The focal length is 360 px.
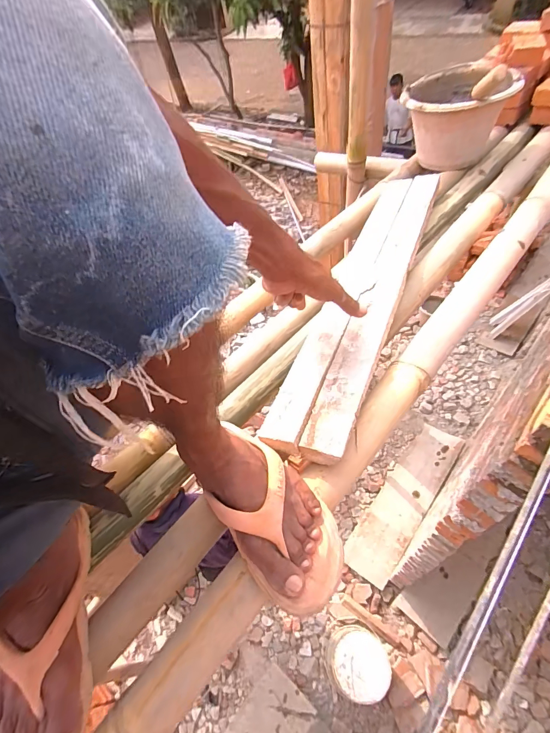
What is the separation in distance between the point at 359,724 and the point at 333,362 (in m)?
2.109

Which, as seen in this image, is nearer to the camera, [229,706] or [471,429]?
[229,706]

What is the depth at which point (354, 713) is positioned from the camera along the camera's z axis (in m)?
1.729

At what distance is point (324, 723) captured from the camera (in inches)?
67.27

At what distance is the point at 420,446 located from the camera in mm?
2474

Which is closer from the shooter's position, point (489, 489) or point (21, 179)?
point (21, 179)

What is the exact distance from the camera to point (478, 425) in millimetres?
2485

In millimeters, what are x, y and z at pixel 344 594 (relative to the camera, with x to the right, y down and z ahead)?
(393, 1289, 2018)

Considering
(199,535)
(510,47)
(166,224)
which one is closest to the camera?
(166,224)

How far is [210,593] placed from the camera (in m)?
0.407

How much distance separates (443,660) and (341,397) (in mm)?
2089

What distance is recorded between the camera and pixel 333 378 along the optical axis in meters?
0.509

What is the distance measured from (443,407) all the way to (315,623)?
1.661 metres

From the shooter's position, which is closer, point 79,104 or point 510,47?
point 79,104

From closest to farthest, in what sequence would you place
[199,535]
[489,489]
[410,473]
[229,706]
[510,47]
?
1. [199,535]
2. [489,489]
3. [510,47]
4. [229,706]
5. [410,473]

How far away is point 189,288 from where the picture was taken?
126 millimetres

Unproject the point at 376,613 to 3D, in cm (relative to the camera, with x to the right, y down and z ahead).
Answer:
(54.7, 133.6, 193.1)

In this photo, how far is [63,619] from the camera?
37.1 centimetres

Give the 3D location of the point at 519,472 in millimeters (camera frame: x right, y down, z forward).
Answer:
(415, 180, 608)

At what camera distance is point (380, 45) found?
128.7 cm

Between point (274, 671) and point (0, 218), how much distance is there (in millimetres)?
2367

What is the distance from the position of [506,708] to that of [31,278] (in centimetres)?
259.4

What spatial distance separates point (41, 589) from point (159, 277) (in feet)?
1.386
